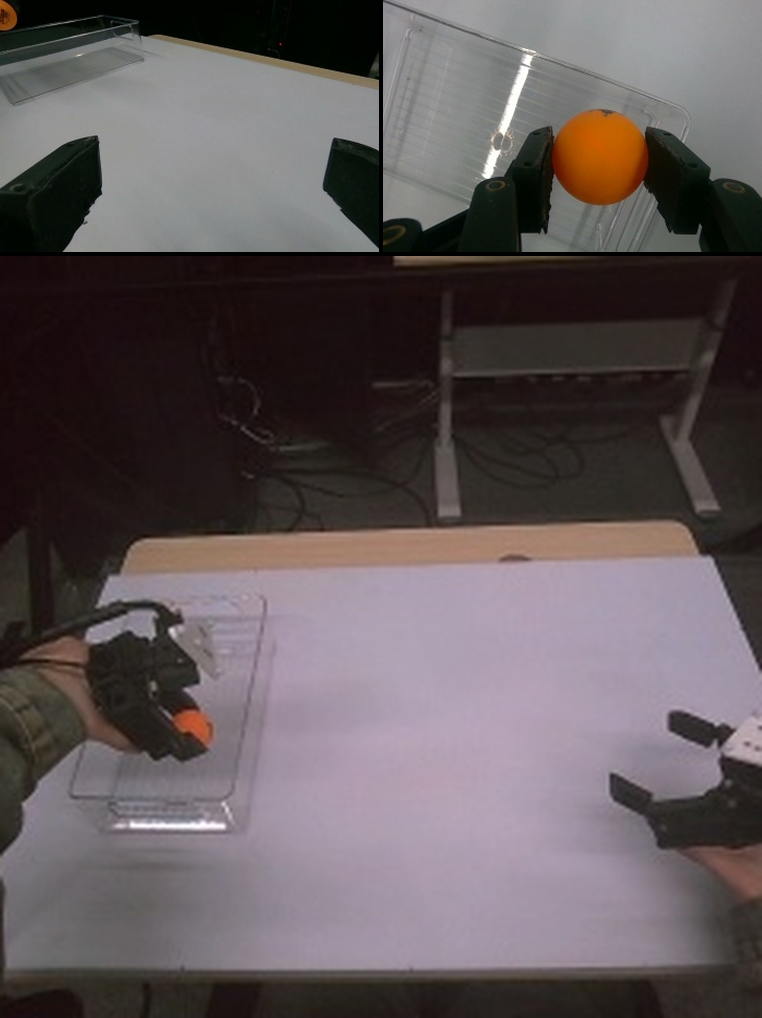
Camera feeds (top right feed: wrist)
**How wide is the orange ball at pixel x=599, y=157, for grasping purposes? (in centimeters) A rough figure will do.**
About 3 cm across.

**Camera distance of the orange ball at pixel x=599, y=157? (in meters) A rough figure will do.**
Roughly 0.08 m.

